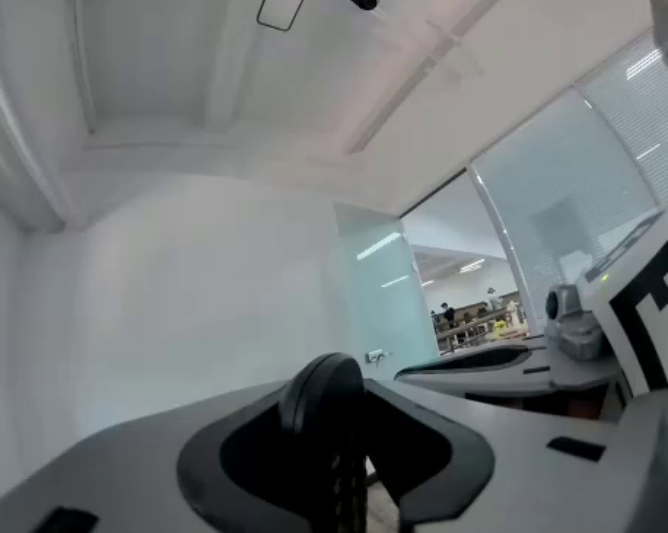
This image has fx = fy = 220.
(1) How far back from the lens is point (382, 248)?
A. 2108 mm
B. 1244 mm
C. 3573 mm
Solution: A
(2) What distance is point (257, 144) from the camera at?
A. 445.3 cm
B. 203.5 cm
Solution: B
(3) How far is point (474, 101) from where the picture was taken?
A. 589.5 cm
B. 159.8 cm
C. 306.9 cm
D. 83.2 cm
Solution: B
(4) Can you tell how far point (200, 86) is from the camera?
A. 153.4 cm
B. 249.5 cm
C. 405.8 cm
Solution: A
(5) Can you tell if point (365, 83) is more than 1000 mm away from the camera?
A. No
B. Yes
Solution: B
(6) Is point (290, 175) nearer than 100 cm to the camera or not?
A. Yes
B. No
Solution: B
